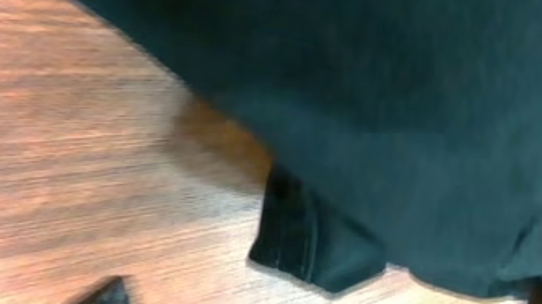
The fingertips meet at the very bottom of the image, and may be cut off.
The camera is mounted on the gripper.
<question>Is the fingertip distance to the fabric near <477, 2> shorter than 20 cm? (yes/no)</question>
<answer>Yes.</answer>
